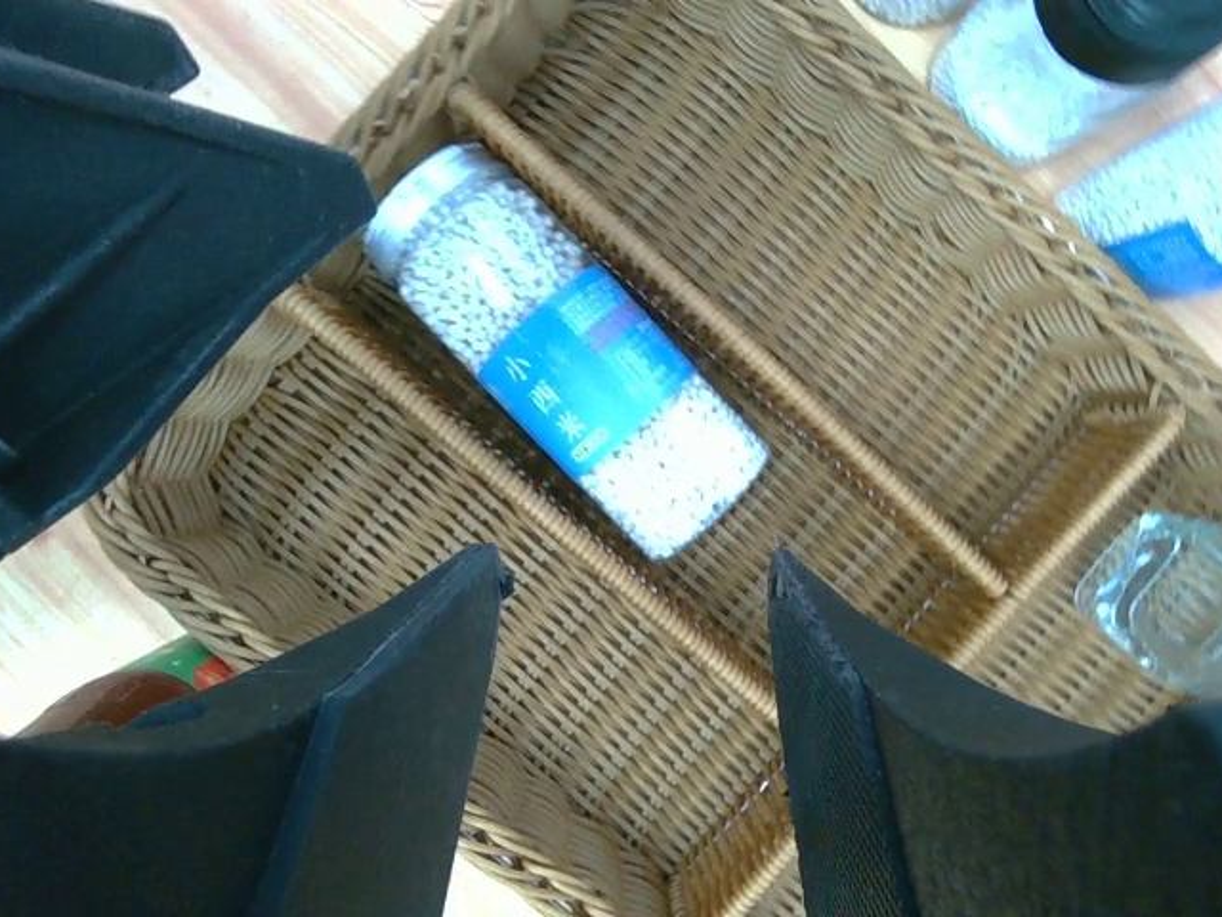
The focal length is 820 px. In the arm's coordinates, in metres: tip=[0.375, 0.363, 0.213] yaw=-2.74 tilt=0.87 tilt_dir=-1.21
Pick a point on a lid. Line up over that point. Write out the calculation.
Lid: pixel (461, 161)
Going straight down, the gripper lands at: (625, 511)
Offset right in the image ≈ -0.054 m
Offset up in the image ≈ 0.114 m
Image right, in the arm's axes = (cos(yaw), sin(yaw)) = (cos(-2.74), sin(-2.74)) = (-0.920, -0.391)
Image up, in the arm's axes = (-sin(yaw), cos(yaw)) = (0.391, -0.920)
Move = offset right * image right + offset up * image up = -0.054 * (-0.920, -0.391) + 0.114 * (0.391, -0.920) = (0.094, -0.084) m
Goal = tip + move = (0.375, 0.363) + (0.094, -0.084) = (0.469, 0.279) m
Length of the move = sqrt(0.094^2 + (-0.084)^2) = 0.126 m
Lined up already (within 0.02 m)? 0.126 >= 0.02, so no
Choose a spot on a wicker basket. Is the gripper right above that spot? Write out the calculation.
Wicker basket: pixel (984, 405)
Going straight down, the gripper lands at: (625, 511)
Offset right in the image ≈ 0.145 m
Offset up in the image ≈ 0.038 m
Image right, in the arm's axes = (cos(yaw), sin(yaw)) = (cos(-2.74), sin(-2.74)) = (-0.920, -0.391)
Image up, in the arm's axes = (-sin(yaw), cos(yaw)) = (0.391, -0.920)
Move = offset right * image right + offset up * image up = 0.145 * (-0.920, -0.391) + 0.038 * (0.391, -0.920) = (-0.119, -0.092) m
Goal = tip + move = (0.375, 0.363) + (-0.119, -0.092) = (0.256, 0.271) m
Length of the move = sqrt((-0.119)^2 + (-0.092)^2) = 0.150 m
Lined up (within 0.02 m)? 0.150 >= 0.02, so no
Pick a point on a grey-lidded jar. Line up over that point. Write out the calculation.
Grey-lidded jar: pixel (1079, 42)
Going straight down, the gripper lands at: (625, 511)
Offset right in the image ≈ 0.133 m
Offset up in the image ≈ 0.140 m
Image right, in the arm's axes = (cos(yaw), sin(yaw)) = (cos(-2.74), sin(-2.74)) = (-0.920, -0.391)
Image up, in the arm's axes = (-sin(yaw), cos(yaw)) = (0.391, -0.920)
Move = offset right * image right + offset up * image up = 0.133 * (-0.920, -0.391) + 0.140 * (0.391, -0.920) = (-0.068, -0.181) m
Goal = tip + move = (0.375, 0.363) + (-0.068, -0.181) = (0.307, 0.182) m
Length of the move = sqrt((-0.068)^2 + (-0.181)^2) = 0.193 m
Lined up already (within 0.02 m)? 0.193 >= 0.02, so no
